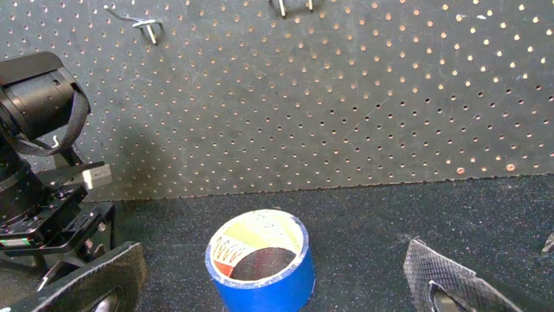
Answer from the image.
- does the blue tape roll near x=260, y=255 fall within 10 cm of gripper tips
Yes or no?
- No.
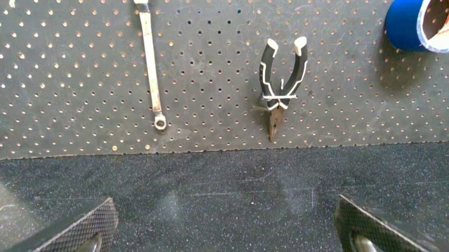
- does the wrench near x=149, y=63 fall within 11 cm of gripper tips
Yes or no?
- No.
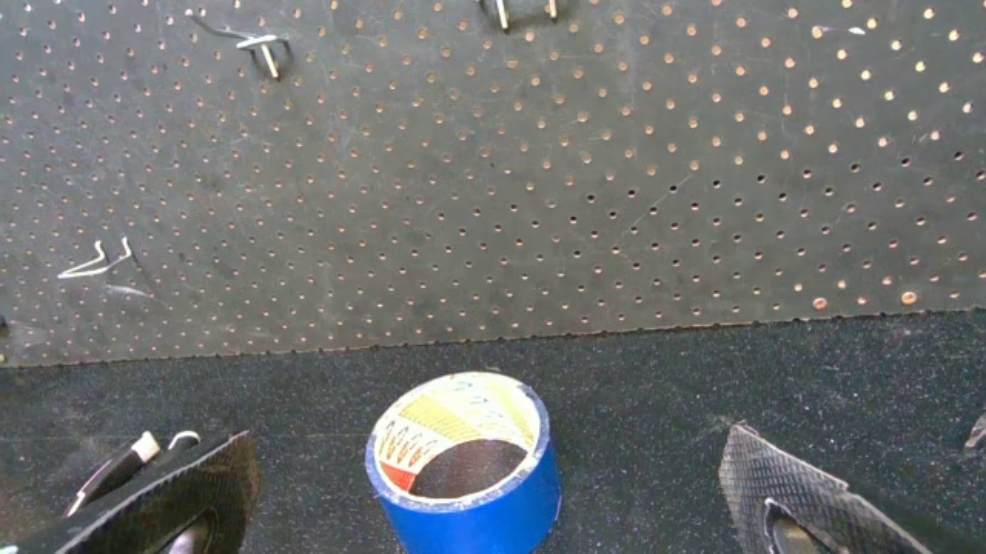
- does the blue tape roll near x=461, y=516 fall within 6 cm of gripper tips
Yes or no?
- No.
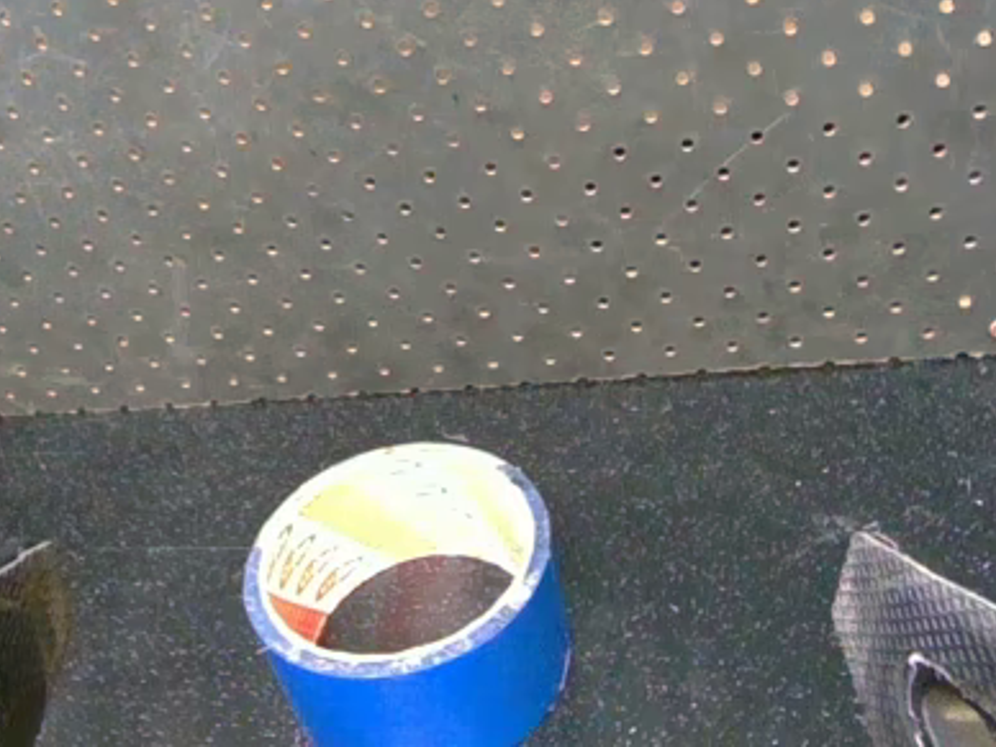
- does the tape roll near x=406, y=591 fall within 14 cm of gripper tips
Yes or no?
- No.
